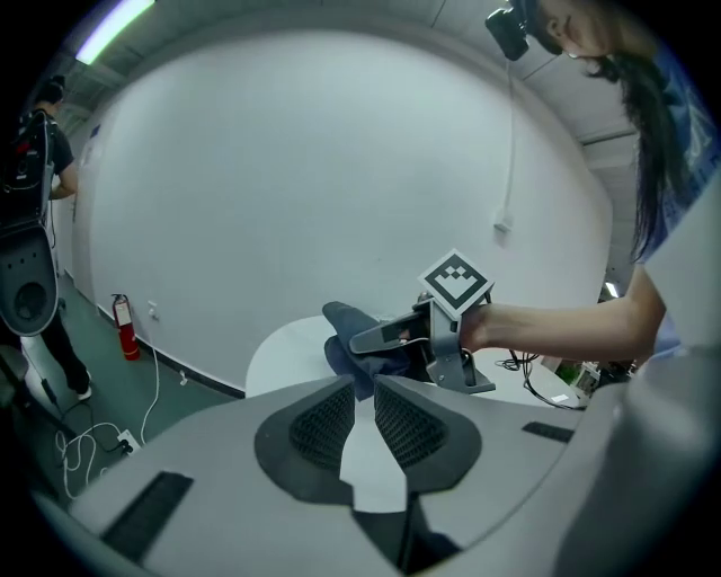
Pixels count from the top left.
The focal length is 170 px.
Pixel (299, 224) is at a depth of 24 in.
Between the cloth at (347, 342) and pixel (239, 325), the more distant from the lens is pixel (239, 325).
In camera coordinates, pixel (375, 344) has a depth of 8 in.
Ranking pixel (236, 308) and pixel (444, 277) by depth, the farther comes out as pixel (236, 308).
